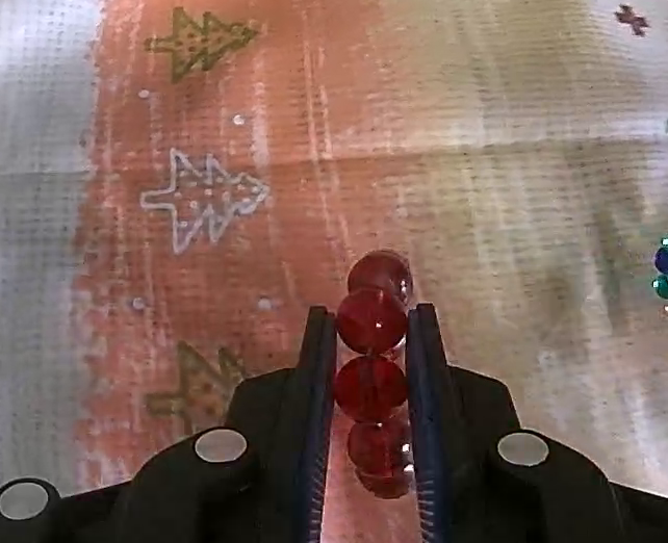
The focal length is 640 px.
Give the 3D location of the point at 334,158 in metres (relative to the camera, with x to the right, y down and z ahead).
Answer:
(0.000, -0.039, 0.219)

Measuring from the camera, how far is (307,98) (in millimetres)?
227

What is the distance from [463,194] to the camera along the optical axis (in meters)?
0.218

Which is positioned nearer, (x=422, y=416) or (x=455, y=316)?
(x=422, y=416)

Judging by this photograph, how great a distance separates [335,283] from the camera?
8.03 inches

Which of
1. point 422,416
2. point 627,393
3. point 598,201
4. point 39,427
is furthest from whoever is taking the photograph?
point 598,201

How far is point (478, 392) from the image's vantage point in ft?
0.315

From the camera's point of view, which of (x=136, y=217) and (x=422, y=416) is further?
(x=136, y=217)

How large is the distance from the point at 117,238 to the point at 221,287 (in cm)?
3.8

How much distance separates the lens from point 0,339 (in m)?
0.182

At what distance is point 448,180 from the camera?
220 millimetres

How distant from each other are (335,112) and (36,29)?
0.414 feet

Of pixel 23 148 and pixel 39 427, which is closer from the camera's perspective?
pixel 39 427

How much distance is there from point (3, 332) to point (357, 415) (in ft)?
0.415

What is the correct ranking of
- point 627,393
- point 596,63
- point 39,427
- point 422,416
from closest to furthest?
point 422,416, point 39,427, point 627,393, point 596,63

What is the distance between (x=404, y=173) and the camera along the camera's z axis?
0.721 ft

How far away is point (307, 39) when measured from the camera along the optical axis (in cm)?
23.6

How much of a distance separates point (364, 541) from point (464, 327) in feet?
0.244

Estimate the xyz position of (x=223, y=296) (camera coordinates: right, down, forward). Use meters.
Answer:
(-0.035, 0.008, 0.198)

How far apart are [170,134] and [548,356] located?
0.150m

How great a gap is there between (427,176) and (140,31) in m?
0.125

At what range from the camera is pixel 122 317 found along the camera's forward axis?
191 mm

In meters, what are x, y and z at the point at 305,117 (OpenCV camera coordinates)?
(-0.010, -0.055, 0.224)
